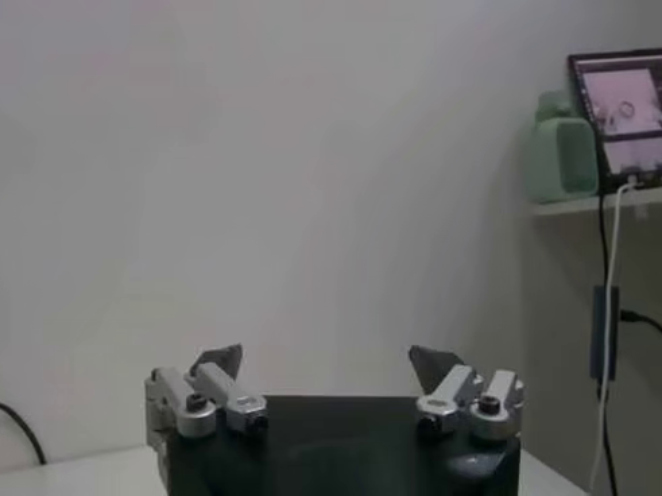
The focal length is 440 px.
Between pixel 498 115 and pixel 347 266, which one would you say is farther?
pixel 498 115

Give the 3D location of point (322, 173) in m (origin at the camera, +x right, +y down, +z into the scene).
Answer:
(-0.014, -0.118, 0.702)

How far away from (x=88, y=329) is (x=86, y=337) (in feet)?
0.038

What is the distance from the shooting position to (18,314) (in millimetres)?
589

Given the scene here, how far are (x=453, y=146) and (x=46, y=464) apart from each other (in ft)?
2.577

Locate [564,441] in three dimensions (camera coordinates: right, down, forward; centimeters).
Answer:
(41.7, 34.7, 80.8)

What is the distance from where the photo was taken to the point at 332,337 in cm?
70.2

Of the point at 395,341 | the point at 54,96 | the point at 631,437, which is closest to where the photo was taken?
the point at 54,96

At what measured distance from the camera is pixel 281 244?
0.683 metres

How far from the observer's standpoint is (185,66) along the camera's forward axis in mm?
649

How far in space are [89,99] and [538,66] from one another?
29.67 inches

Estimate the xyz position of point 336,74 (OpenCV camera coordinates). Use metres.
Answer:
(0.008, -0.278, 0.710)

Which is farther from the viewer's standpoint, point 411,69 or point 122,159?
point 411,69

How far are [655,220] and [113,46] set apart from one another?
0.976 metres

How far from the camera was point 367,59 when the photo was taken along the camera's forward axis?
2.376 feet

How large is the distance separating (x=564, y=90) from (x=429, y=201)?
34.4 cm

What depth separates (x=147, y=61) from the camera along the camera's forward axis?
0.635 metres

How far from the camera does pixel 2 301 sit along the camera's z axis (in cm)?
58.5

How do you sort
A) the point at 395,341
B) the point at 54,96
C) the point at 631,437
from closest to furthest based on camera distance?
the point at 54,96 < the point at 395,341 < the point at 631,437

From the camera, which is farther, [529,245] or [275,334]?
[529,245]

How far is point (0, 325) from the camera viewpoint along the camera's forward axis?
58.3cm

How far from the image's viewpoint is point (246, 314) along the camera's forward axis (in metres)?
0.668

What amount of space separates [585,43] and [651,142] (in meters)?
0.219
